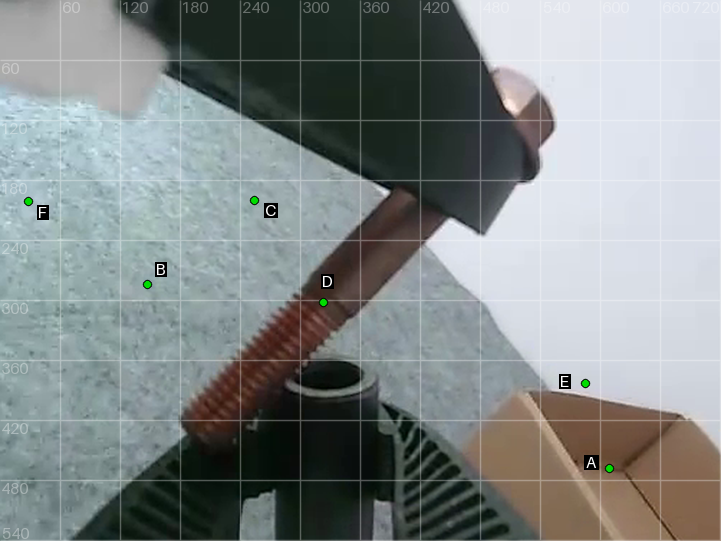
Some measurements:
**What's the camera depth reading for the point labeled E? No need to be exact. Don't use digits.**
fifty-one centimetres

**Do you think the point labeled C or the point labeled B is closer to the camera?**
the point labeled B

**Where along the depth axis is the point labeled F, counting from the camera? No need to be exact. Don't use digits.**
thirty-six centimetres

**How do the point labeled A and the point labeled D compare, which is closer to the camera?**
the point labeled D

